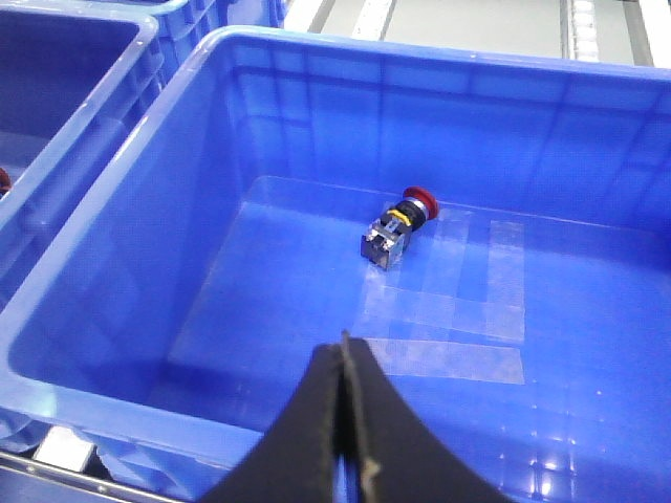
1. If the hand keeps moving straight where it points, how far until the fingertips are level with the blue box at column 166, row 324 in millimetres?
Along the gripper's pointing direction, the blue box at column 166, row 324 lies ahead of the fingertips by 254 mm.
2. to reach the blue box at column 166, row 324 do the jaws go right?
no
